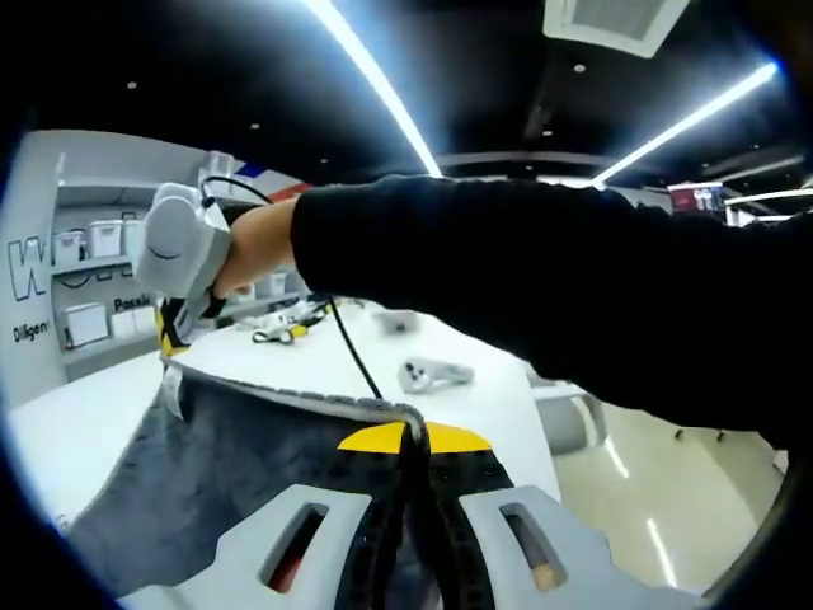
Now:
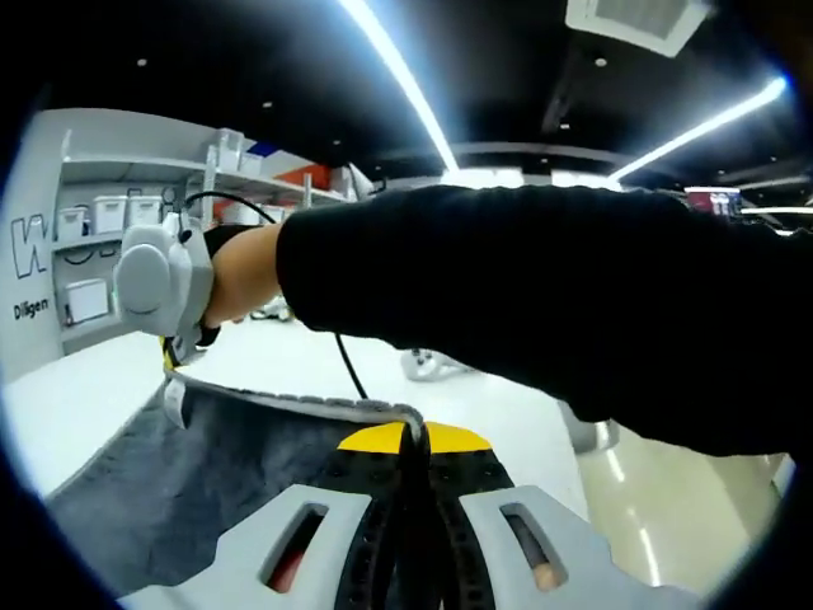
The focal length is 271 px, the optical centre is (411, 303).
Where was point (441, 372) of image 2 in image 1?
[434, 385]
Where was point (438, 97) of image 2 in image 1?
[422, 111]
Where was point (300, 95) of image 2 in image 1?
[286, 115]
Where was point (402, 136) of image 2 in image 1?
[386, 151]
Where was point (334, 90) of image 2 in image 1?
[320, 109]
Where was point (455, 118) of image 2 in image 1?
[439, 131]
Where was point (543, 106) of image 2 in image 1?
[524, 113]
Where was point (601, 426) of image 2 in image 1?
[589, 424]
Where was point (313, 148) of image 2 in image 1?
[300, 166]
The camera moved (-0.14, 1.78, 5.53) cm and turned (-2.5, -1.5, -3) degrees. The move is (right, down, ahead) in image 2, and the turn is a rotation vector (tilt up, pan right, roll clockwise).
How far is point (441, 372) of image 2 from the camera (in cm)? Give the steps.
Match in image 1: (434, 385)
Lens distortion: small
Without the rotation = (434, 385) rotated by (2.5, 1.5, 3) degrees = (437, 374)
Parallax in x = 437 − 441 = -4 px, too small to triangulate
Estimated depth ≈ 41.1 cm
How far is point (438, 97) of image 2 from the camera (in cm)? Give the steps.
Match in image 1: (422, 111)
Lens distortion: too large to triangulate
Estimated depth ≈ 268.7 cm
